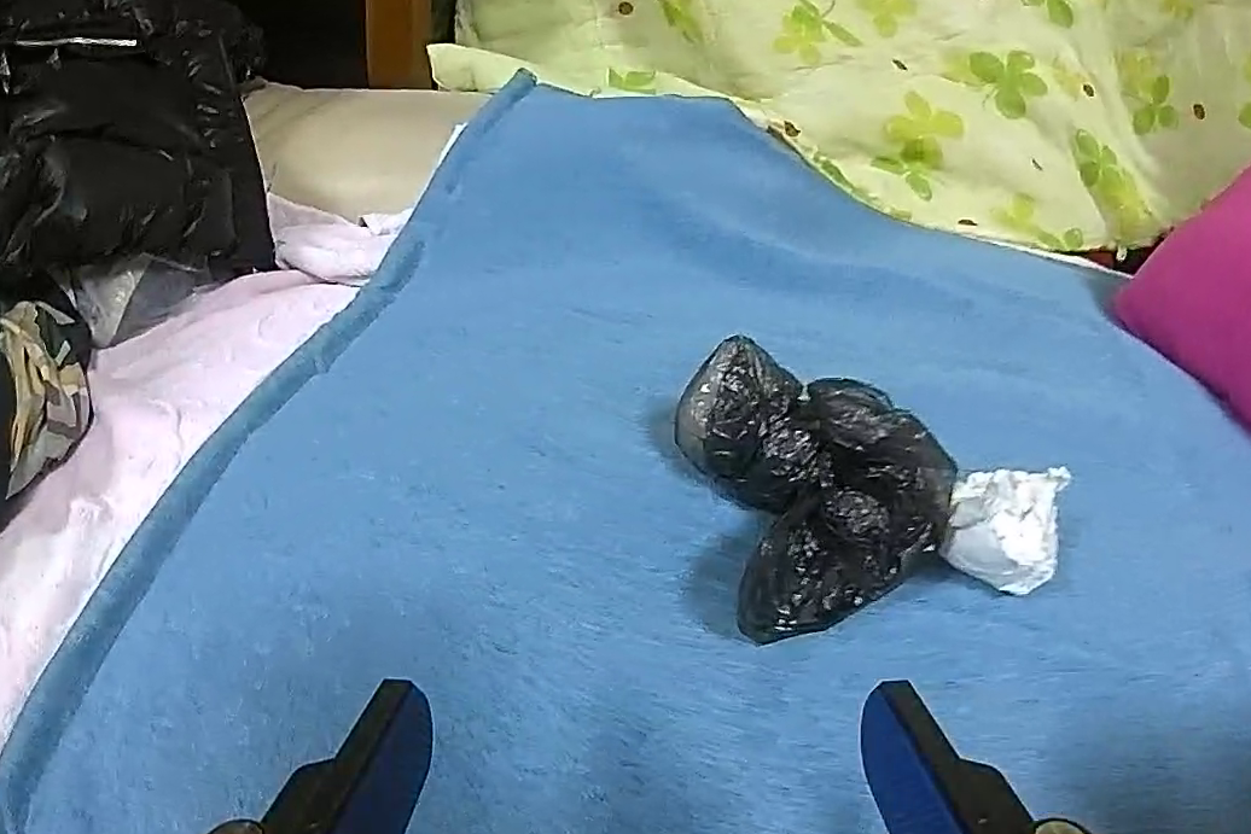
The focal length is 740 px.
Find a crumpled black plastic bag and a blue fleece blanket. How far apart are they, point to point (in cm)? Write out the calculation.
Crumpled black plastic bag: at (813, 488), depth ≈ 27.0 cm
Blue fleece blanket: at (523, 518), depth ≈ 29.4 cm
Gap across the image ≈ 11.1 cm
Depth gap = 29.4 - 27.0 = 2.4 cm
Distance = √(gap across the image² + depth gap²) = √(11.1² + 2.4²) = 11.4 cm
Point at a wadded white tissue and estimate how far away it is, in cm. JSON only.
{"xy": [1008, 526], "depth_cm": 24.5}
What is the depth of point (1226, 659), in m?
0.24
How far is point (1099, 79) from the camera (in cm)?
68.7
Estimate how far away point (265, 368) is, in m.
0.39
